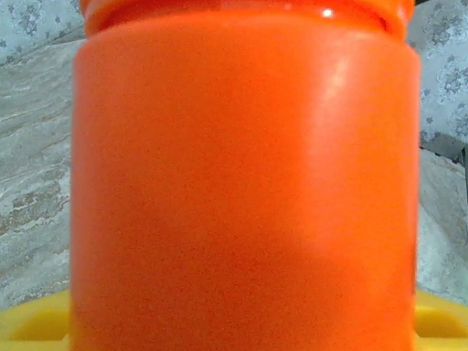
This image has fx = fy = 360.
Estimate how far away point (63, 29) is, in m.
0.652
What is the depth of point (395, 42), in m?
0.051
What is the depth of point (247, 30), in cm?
4.5
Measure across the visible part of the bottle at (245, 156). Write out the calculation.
True size ≈ 5.5 cm
Opposite edges: (72, 156), (417, 156)
Size in pixels = 417 − 72 = 345 px
